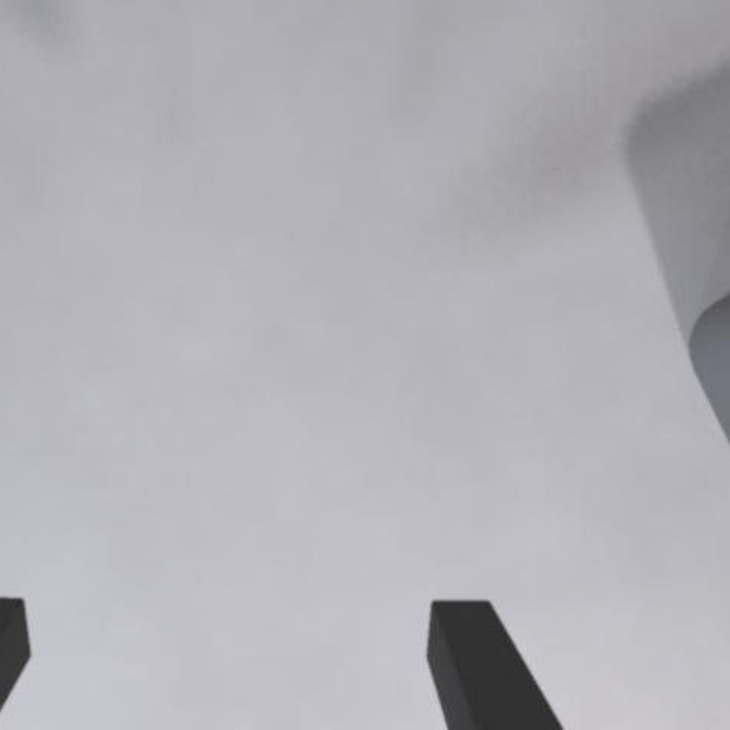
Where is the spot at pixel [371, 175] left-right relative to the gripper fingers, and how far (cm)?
right by 4.0 cm
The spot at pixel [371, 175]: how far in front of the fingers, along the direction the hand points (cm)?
approx. 15.0 cm
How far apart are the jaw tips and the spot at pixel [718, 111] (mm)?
approx. 262 mm
